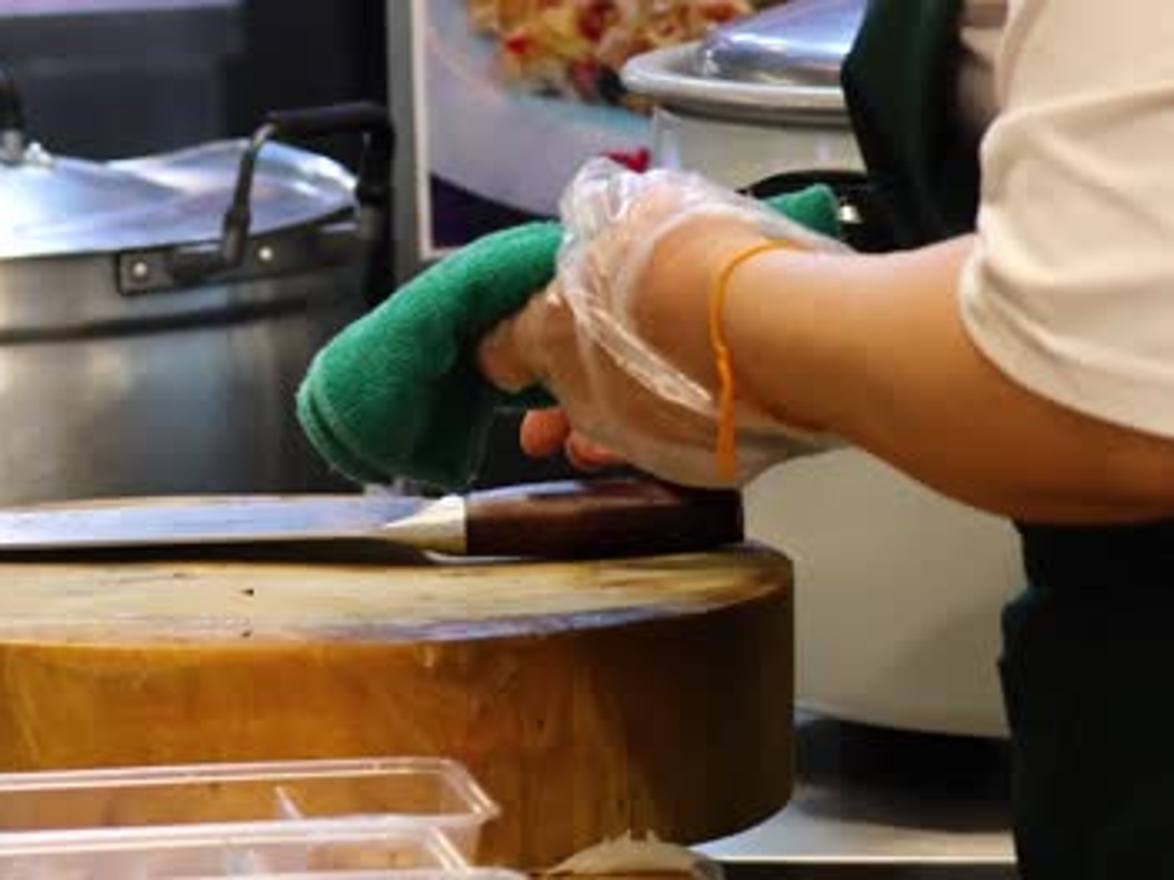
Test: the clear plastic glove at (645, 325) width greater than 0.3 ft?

Yep.

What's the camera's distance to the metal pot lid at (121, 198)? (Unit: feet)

7 ft.

